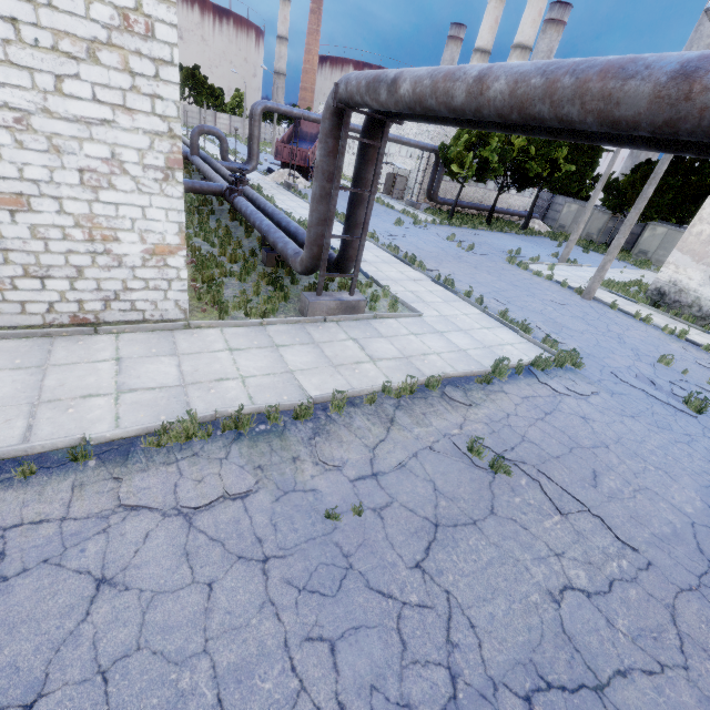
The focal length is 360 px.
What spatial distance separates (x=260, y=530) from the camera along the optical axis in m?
4.36

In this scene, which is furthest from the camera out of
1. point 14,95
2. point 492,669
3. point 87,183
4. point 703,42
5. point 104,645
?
point 703,42

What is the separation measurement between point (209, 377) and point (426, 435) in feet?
13.7

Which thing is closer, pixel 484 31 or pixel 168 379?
pixel 168 379

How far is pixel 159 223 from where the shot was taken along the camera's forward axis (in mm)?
6977

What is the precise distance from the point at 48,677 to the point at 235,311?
23.6 ft

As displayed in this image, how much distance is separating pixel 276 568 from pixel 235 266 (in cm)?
981

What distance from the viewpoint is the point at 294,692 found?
3.17 m

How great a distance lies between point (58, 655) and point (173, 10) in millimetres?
8348

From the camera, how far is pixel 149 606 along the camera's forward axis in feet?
11.5

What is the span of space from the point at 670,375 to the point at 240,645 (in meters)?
13.7

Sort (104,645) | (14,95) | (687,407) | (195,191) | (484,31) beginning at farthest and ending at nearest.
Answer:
1. (484,31)
2. (195,191)
3. (687,407)
4. (14,95)
5. (104,645)

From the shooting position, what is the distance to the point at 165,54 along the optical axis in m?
5.76

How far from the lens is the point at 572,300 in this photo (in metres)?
16.8

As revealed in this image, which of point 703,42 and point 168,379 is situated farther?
point 703,42

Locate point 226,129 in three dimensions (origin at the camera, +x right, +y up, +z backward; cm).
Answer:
(-2660, 4686, -7369)

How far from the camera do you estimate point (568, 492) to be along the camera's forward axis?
19.5ft

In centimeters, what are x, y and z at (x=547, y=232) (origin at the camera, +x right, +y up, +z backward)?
(1955, 1245, -3606)

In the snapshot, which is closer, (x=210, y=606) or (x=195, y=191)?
(x=210, y=606)

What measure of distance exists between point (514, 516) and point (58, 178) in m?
9.13

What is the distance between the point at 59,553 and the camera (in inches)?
147

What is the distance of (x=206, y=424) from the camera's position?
5.64 m

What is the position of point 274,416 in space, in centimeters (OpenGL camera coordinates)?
(-133, -102, -587)
